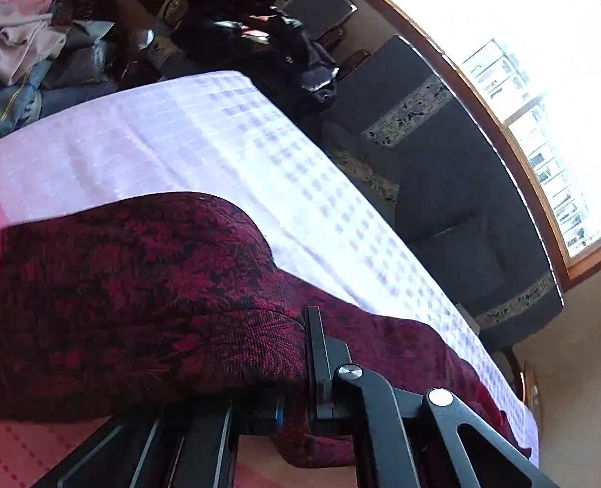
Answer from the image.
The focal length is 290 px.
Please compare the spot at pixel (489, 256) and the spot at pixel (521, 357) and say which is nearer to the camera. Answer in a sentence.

Of the two, the spot at pixel (489, 256) and the spot at pixel (521, 357), the one nearest the camera is the spot at pixel (489, 256).

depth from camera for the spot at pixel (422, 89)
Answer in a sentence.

The estimated depth of the spot at pixel (422, 89) from the camera is 93.9 cm.

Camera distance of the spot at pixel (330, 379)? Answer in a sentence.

Relative to the camera, the spot at pixel (330, 379) sits at a depth of 7.8 cm.

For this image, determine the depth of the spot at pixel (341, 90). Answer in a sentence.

The spot at pixel (341, 90) sits 101.6 cm from the camera.

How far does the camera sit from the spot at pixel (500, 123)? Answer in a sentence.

Along the camera's viewing axis, the spot at pixel (500, 123) is 108.0 cm out.

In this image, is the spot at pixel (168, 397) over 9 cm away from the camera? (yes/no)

No.

